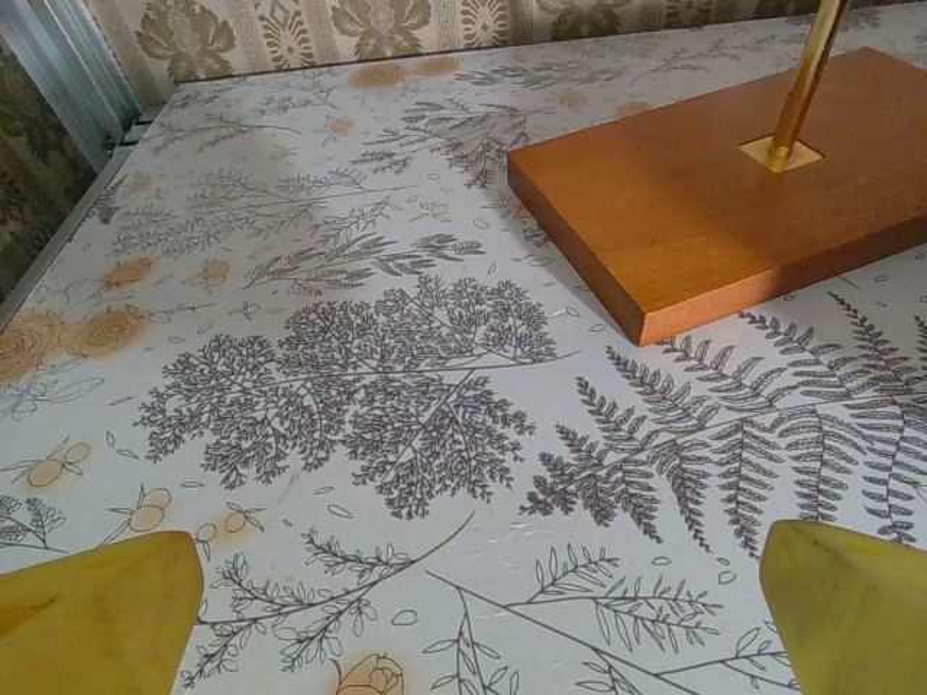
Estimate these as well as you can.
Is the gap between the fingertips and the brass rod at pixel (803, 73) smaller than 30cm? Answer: yes
